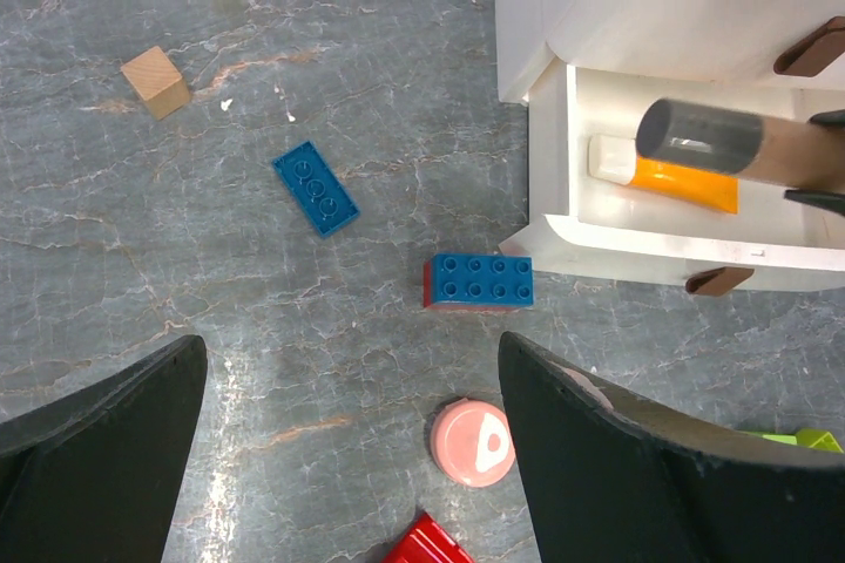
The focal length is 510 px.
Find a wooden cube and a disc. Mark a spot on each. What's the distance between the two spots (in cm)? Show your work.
Wooden cube: at (156, 80), depth ≈ 33.4 cm
Disc: at (472, 443), depth ≈ 32.7 cm
Offset in the image plane ≈ 31.6 cm
Depth offset = 33.4 - 32.7 = 0.7 cm
Distance = sqrt(offset in the image plane^2 + depth offset^2) = sqrt(31.6^2 + 0.7^2) = 31.6 cm
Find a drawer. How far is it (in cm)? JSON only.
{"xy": [649, 251], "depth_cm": 29.5}
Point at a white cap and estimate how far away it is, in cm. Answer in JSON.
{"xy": [612, 160], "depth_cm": 35.7}
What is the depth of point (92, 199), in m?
0.346
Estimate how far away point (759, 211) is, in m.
0.382
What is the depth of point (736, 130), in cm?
23.7
